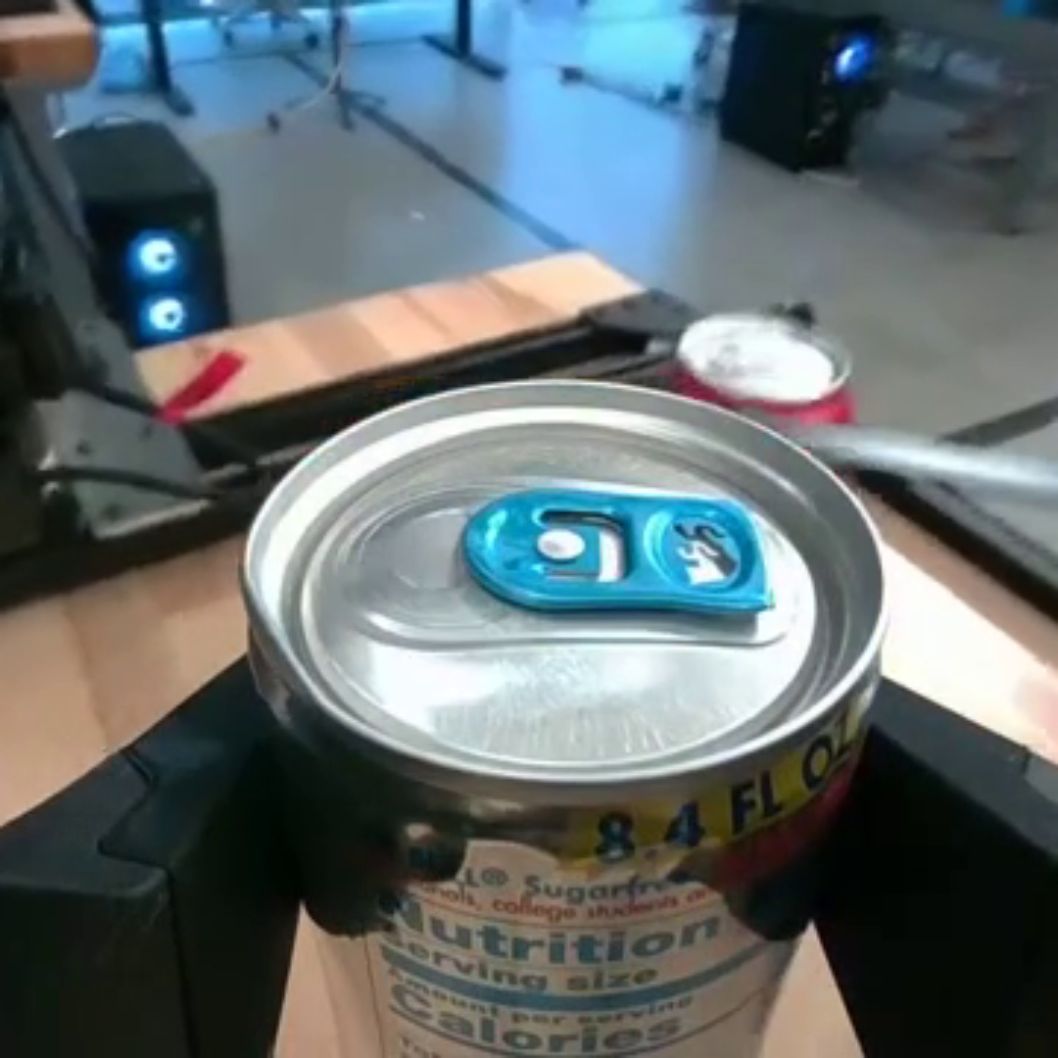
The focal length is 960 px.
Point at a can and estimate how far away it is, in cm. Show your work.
Position in the image: (562, 568)
Opposite edges: (280, 720), (862, 720)
Size in the image = 862 - 280 = 582 px
Actual size ≈ 4.5 cm
Depth = focal length · actual size / size in the image = 960 · 4.5 / 582 = 7.4 cm
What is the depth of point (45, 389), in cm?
35.3
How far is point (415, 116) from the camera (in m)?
3.560
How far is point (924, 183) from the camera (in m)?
3.022
